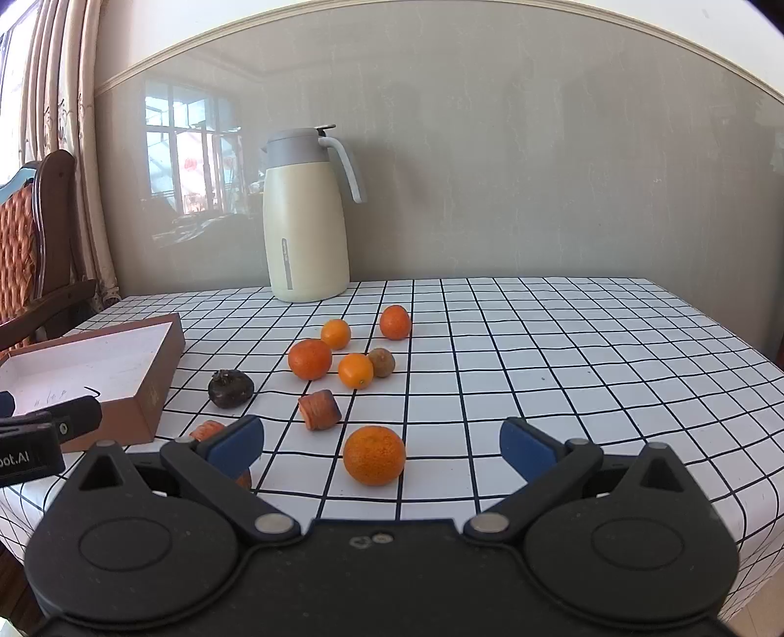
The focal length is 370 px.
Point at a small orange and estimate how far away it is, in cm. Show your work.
Pixel: (308, 356)
Edges: (287, 359), (331, 359)
Size in pixels = 331 - 287 = 44 px
True size ≈ 4.1 cm
Distance = focal length · true size / size in pixels = 370 · 4.1 / 44 = 34.5 cm
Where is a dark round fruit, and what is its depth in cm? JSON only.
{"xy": [230, 388], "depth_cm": 29.6}
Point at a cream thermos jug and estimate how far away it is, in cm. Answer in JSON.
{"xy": [303, 208], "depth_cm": 50.1}
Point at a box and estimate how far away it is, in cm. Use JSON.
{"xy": [126, 363], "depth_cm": 38.2}
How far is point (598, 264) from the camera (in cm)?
60.4
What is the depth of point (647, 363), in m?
0.311
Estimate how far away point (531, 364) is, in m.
0.340
